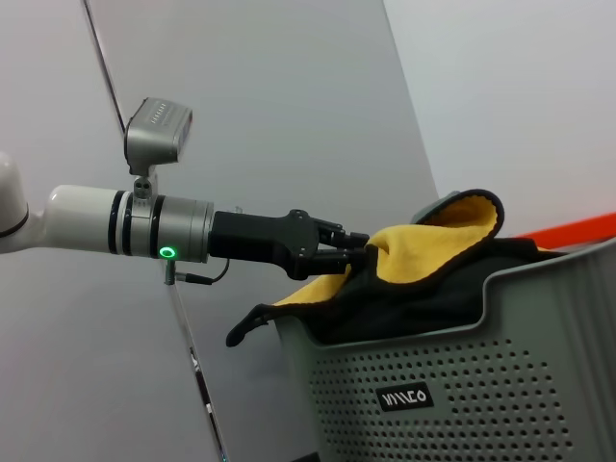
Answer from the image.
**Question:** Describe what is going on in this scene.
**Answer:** A white and silver robot arm with a black gripper reaches in from the left towards black and yellow fabric. The fabric is draped over the rim of a grey basket with small holes in its side. Behind them are plain, pale surfaces, with a red strip on the right.

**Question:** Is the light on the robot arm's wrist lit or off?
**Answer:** Lit, glowing green

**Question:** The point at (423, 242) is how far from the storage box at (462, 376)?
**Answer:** Best guess: 11.7 cm.

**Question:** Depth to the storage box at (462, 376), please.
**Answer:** Looks like 47.9 cm.

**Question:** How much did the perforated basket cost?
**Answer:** The photo doesn't show what the basket cost, so I can't tell.

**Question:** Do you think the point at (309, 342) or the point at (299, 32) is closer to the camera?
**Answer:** The point at (309, 342), it seems.

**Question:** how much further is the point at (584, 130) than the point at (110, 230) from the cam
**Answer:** 12.3 cm, approximately.

